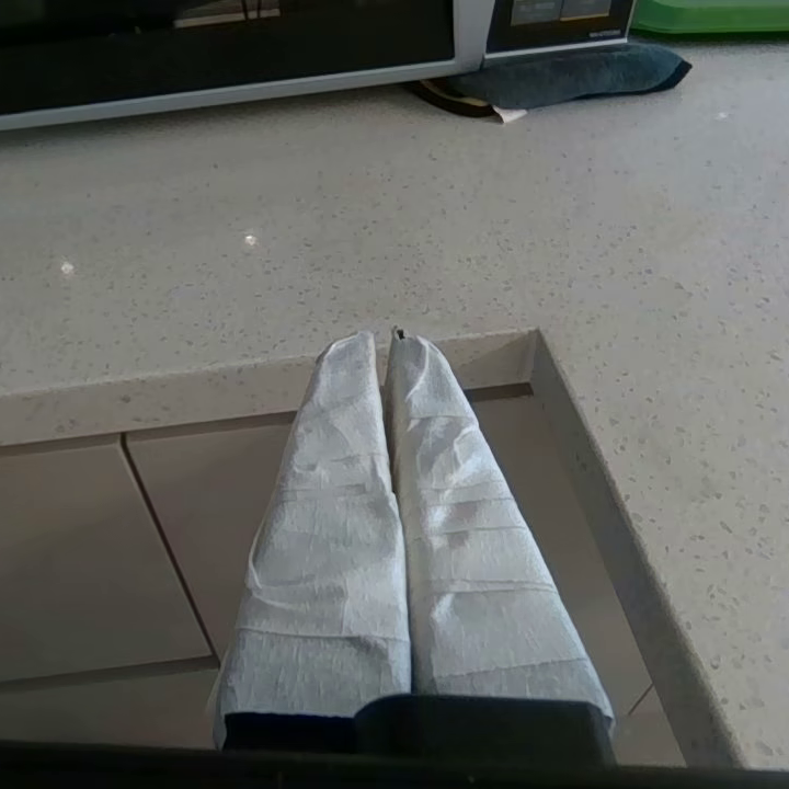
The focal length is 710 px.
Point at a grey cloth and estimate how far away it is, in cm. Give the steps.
Location: (541, 80)
Edge pixels: (459, 92), (683, 61)
Size in pixels = sqrt((683 - 459)**2 + (92 - 61)**2) = 226 px
Physical size ~ 16.5 cm
Distance from the camera = focal length * physical size / size in pixels = 710 * 16.5 / 226 = 51.8 cm
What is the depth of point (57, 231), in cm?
42.9
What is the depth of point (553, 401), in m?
0.332
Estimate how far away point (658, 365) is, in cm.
32.8
